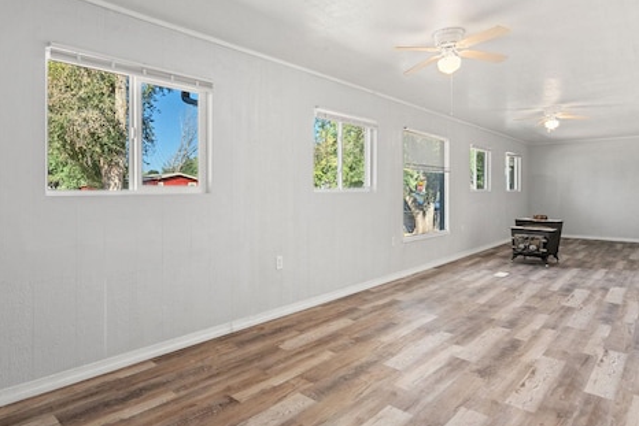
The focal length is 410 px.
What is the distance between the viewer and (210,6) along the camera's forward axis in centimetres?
268

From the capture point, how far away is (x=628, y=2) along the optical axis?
2.74m

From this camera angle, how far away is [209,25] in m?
3.00

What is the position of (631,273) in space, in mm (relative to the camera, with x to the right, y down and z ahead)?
(4605, 873, 6460)

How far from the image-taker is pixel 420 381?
2.76m

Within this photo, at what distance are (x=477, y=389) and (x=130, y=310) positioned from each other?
2.35m

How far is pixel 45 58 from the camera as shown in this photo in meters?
2.36

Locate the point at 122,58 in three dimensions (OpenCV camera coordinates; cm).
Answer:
(-138, -108, 271)

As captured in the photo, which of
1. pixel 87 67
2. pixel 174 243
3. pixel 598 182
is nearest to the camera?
pixel 87 67

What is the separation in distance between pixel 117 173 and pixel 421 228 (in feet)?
15.9

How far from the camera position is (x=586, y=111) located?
265 inches

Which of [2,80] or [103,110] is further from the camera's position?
[103,110]

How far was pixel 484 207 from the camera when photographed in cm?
854

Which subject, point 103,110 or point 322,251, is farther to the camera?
point 322,251

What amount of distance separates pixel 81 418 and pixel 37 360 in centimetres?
51

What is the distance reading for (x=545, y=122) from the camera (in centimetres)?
669

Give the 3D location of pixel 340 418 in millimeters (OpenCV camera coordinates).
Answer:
(107, 1107, 2298)

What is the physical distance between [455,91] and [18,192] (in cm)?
483

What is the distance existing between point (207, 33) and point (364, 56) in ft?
4.84

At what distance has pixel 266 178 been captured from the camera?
3825 mm

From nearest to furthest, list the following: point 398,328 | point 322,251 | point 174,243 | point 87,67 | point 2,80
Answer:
1. point 2,80
2. point 87,67
3. point 174,243
4. point 398,328
5. point 322,251

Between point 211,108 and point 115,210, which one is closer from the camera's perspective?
point 115,210

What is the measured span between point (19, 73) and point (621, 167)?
11692 millimetres
